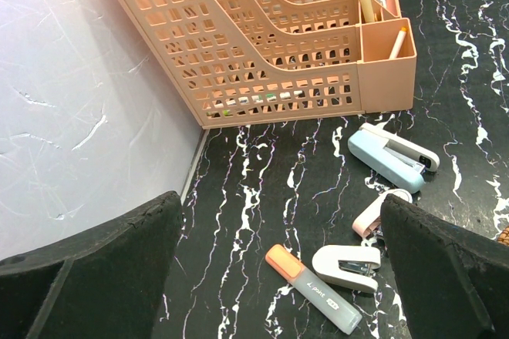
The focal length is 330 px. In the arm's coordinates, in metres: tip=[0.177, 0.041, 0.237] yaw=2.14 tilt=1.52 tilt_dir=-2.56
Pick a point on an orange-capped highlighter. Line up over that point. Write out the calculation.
Orange-capped highlighter: pixel (333, 306)
Where the gripper would land: (334, 307)
Offset right in the picture ≈ -0.001 m
Offset up in the picture ≈ 0.002 m
Picture right, in the arm's axes = (cos(yaw), sin(yaw)) = (cos(2.14), sin(2.14)) = (-0.539, 0.842)
Picture up, in the arm's axes = (-sin(yaw), cos(yaw)) = (-0.842, -0.539)
Move = offset right × picture right + offset up × picture up = -0.001 × (-0.539, 0.842) + 0.002 × (-0.842, -0.539) = (-0.001, -0.002) m
New position = tip + move = (0.177, 0.041) + (-0.001, -0.002) = (0.176, 0.039) m
Distance to move = √((-0.001)² + (-0.002)²) = 0.002 m
Lined up before the move (within 0.02 m)? 0.002 < 0.02, so yes
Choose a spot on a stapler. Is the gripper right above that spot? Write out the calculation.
Stapler: pixel (345, 263)
Where the gripper would land: (334, 307)
Offset right in the picture ≈ 0.015 m
Offset up in the picture ≈ 0.039 m
Picture right, in the arm's axes = (cos(yaw), sin(yaw)) = (cos(2.14), sin(2.14)) = (-0.539, 0.842)
Picture up, in the arm's axes = (-sin(yaw), cos(yaw)) = (-0.842, -0.539)
Move = offset right × picture right + offset up × picture up = 0.015 × (-0.539, 0.842) + 0.039 × (-0.842, -0.539) = (-0.041, -0.008) m
New position = tip + move = (0.177, 0.041) + (-0.041, -0.008) = (0.136, 0.033) m
Distance to move = √((-0.041)² + (-0.008)²) = 0.042 m
Lined up (within 0.02 m)? 0.042 ≥ 0.02, so no
